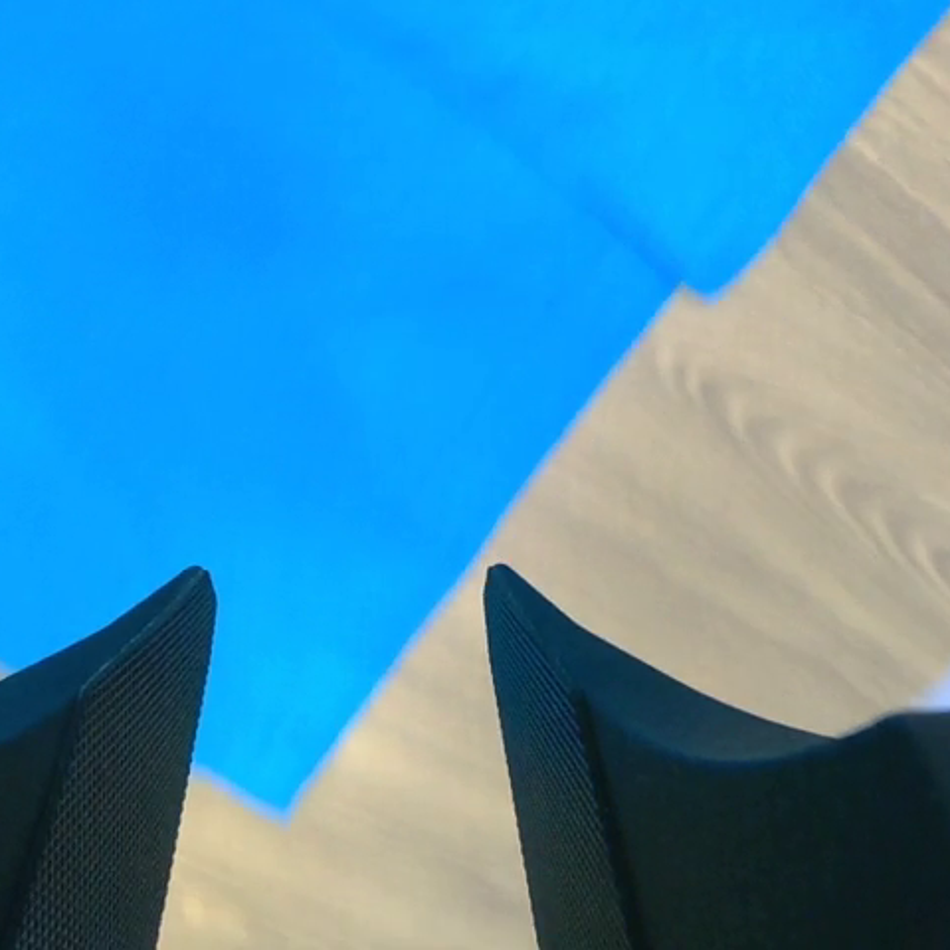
Need to know: does aligning with the blue cloth @ [125, 291] require a leftward move of the jaws? Answer yes or no.
Yes.
Report the depth value at the blue cloth @ [125, 291]. (in centimetres)
Along the camera's viewing axis, the blue cloth @ [125, 291] is 22.4 centimetres out.
